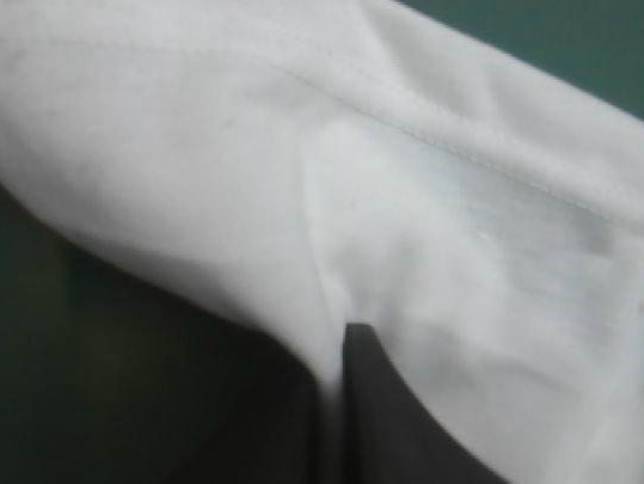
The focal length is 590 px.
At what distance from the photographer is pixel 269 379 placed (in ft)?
0.31

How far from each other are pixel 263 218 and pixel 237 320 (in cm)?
2.2

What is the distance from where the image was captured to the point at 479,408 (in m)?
0.13

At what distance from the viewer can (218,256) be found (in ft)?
0.36

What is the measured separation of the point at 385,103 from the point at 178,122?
0.04 metres

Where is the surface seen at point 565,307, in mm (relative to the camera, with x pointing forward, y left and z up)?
(127, -52, -14)

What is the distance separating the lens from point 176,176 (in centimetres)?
10.8

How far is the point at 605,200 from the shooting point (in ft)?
0.40

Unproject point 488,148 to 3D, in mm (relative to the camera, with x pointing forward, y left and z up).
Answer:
(117, -33, 19)

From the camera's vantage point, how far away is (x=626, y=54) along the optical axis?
4.43 inches

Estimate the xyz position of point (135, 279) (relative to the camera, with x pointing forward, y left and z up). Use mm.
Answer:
(122, 38, -7)

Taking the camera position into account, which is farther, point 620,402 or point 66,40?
point 620,402

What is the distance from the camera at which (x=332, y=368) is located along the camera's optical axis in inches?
4.30

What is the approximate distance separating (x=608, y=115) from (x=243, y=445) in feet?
0.30

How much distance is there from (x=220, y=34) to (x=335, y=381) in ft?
0.22

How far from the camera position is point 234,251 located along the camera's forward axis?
11.1 centimetres

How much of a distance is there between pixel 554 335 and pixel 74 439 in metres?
0.11

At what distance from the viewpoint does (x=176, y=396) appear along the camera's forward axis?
0.427 ft

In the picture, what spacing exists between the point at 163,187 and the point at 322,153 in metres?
0.03
